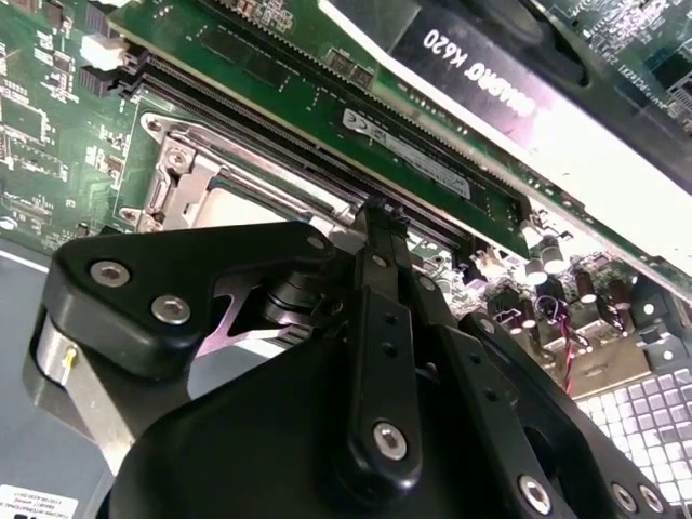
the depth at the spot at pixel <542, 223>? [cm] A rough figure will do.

About 17 centimetres.

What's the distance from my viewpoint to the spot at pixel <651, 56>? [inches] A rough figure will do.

About 5 inches.

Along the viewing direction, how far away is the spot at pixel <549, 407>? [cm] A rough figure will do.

About 10 centimetres.

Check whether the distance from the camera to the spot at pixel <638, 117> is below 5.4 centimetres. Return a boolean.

False

